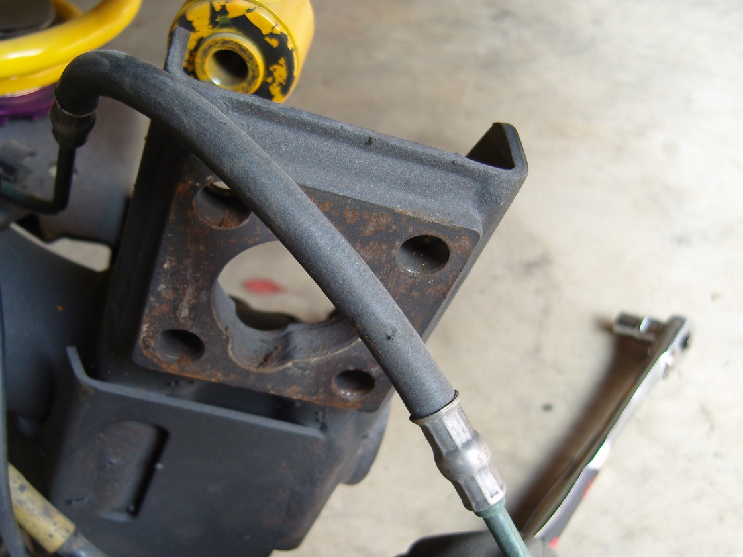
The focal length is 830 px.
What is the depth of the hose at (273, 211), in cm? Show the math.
Opposite edges: (58, 87), (454, 391)
Physical size: about 11.1 cm
Size in the image = sqrt((454 - 58)^2 + (391 - 87)^2) = 499 px
Depth = focal length * physical size / size in the image = 830 * 11.1 / 499 = 18.5 cm
